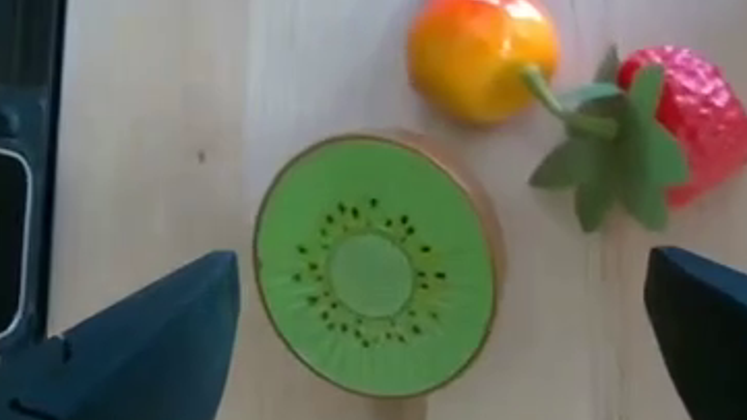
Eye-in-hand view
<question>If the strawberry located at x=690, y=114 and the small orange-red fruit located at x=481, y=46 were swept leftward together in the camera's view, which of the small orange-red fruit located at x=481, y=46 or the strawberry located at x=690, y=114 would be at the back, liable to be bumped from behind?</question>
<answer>The strawberry.</answer>
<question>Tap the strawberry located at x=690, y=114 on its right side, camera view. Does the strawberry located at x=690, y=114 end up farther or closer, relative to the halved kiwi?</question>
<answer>Closer.</answer>
